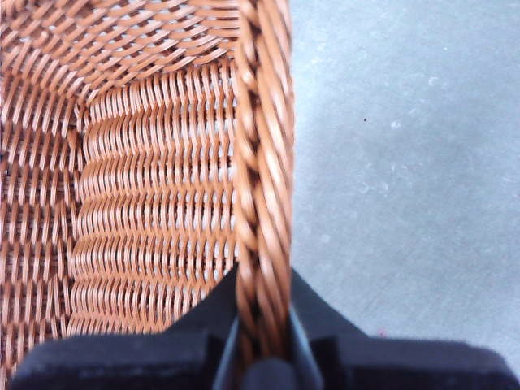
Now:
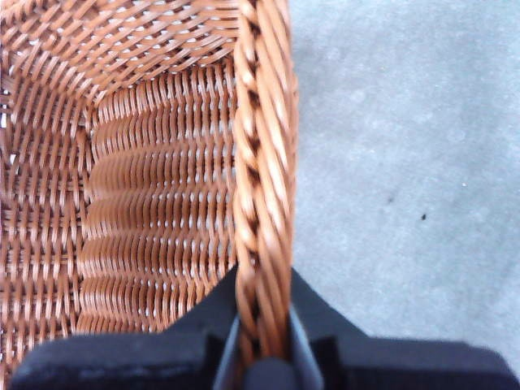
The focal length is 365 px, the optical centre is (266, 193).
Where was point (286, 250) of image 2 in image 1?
moved
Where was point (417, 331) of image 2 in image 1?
hidden
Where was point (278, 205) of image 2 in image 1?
moved
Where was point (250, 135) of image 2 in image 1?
moved
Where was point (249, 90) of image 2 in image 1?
moved
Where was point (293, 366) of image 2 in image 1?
on the gripper
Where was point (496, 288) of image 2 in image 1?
hidden
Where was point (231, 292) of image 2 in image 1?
on the gripper
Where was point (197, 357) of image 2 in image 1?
on the gripper
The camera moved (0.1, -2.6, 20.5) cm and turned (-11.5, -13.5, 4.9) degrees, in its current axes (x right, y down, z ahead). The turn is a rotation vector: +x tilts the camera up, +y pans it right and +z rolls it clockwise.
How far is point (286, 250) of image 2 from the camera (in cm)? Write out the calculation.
In image 1: it moved, so can't triangulate
Estimated depth ~ 9.1 cm
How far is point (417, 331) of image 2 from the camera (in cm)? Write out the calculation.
In image 1: hidden, so can't triangulate
Estimated depth ~ 24.4 cm
